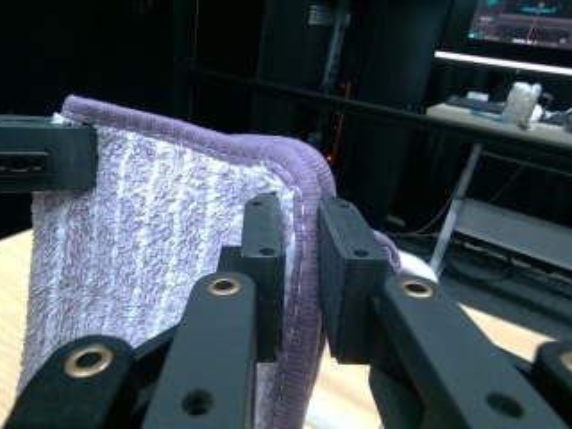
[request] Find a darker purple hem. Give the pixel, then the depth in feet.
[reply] x=299, y=295, 0.3 feet
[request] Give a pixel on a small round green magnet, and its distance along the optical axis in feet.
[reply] Not in frame.
